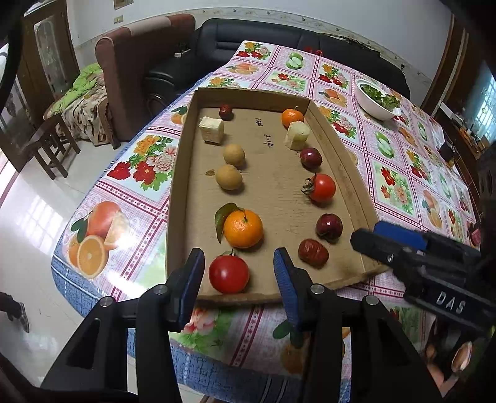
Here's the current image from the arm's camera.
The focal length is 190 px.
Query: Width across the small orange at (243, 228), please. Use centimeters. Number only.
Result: 3.3
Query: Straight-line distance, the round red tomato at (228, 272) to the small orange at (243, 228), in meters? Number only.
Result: 0.038
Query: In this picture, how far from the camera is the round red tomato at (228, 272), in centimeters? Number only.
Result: 13.6
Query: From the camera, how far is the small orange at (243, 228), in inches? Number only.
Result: 6.1
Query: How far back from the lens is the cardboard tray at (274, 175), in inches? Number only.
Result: 8.9
